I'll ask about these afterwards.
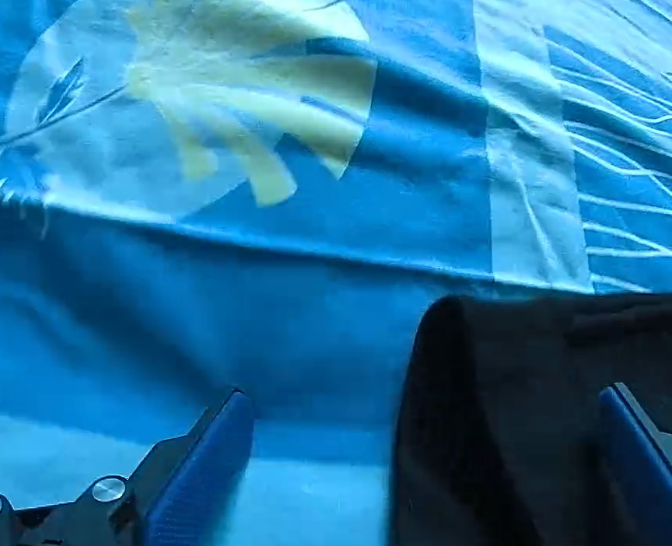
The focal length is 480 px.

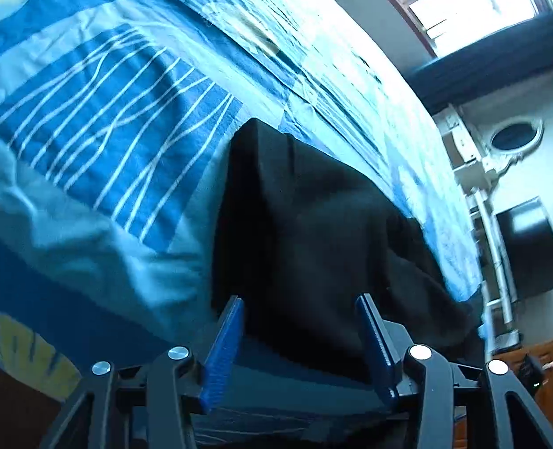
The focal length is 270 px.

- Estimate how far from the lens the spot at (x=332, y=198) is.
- 8.3 in
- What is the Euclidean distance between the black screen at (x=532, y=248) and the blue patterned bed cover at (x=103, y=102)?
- 94.8 in
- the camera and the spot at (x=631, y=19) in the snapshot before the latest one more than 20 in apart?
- no
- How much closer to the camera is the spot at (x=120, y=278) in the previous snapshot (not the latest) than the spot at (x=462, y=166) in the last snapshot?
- 77.5 in
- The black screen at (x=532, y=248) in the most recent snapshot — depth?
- 54.4 in
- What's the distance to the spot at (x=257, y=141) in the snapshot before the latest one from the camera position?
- 5.5 in
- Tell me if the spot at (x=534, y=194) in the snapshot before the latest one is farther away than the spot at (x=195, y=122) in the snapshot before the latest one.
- yes
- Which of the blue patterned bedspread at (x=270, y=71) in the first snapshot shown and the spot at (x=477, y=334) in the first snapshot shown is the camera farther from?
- the blue patterned bedspread at (x=270, y=71) in the first snapshot shown
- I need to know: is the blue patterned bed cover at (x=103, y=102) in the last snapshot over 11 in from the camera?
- no
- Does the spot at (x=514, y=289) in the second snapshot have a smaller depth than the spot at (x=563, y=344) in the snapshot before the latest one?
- no
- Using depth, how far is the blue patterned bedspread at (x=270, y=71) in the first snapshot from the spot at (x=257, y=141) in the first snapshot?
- 1.1 in
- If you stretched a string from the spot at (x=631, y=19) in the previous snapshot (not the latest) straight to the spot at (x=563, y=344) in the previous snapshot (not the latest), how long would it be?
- 10.1 in
